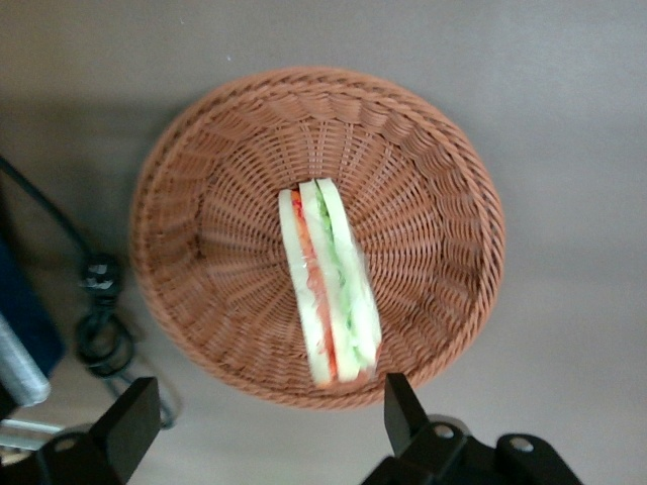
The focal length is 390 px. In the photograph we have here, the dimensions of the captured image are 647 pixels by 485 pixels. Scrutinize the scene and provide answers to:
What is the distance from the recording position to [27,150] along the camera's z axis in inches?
13.39

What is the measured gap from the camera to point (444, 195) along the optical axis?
0.312 m

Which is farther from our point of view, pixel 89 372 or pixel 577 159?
pixel 89 372

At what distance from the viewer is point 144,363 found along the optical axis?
0.427m

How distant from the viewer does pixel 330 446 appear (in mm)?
459

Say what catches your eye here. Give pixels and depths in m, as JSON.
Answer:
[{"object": "reddish-brown wicker basket", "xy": [425, 172], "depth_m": 0.314}, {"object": "sandwich", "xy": [329, 293], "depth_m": 0.270}]

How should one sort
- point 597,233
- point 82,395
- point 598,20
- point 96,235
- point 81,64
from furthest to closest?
point 82,395 > point 96,235 > point 597,233 > point 81,64 > point 598,20

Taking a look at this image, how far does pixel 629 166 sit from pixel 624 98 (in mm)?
54

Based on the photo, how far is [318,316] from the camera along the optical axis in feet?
0.871

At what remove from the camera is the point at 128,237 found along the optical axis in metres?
0.367

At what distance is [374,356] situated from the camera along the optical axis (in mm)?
256

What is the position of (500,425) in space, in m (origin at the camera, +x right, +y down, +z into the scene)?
(0.192, 0.197, 0.429)

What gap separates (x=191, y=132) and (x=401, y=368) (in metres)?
0.261

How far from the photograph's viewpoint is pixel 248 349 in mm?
372

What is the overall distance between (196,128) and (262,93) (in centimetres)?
5.4

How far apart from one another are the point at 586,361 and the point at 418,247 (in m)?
0.221

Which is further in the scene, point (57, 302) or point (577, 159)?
point (57, 302)

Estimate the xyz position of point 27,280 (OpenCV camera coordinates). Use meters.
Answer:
(-0.300, 0.033, 0.392)
